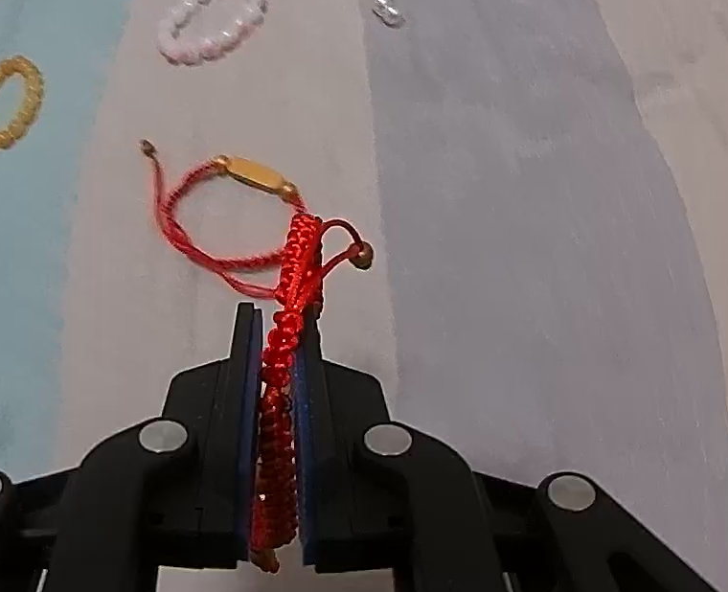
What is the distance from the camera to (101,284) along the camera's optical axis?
251 mm

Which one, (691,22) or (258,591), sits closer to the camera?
(258,591)

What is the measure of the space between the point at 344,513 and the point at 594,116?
0.864 ft

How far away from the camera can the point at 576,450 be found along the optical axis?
22.0 centimetres

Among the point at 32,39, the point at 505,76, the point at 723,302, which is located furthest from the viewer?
the point at 32,39

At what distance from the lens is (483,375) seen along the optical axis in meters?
0.23

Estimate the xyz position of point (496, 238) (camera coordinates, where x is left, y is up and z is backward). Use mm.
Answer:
(-58, 24, -254)

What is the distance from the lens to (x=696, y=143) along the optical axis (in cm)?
26.7

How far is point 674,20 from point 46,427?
0.40 m

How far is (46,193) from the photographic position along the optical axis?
27.1cm

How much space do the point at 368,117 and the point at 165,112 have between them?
4.24 inches

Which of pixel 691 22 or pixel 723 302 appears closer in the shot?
pixel 723 302

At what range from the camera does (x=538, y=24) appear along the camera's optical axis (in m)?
0.30

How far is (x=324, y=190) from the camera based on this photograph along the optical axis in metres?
0.26

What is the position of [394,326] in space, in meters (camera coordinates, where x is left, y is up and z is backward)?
(-0.012, -0.012, -0.242)

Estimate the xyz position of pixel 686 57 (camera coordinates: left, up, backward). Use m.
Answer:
(-0.193, 0.126, -0.288)

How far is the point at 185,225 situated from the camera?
25.8cm

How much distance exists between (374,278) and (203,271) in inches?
2.91

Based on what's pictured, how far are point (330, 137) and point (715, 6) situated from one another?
272 millimetres

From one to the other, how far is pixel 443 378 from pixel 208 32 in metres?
0.23

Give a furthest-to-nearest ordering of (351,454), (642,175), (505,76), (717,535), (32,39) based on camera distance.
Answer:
1. (32,39)
2. (505,76)
3. (642,175)
4. (717,535)
5. (351,454)

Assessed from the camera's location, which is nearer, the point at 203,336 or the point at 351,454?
the point at 351,454

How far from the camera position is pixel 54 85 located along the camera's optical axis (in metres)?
0.30
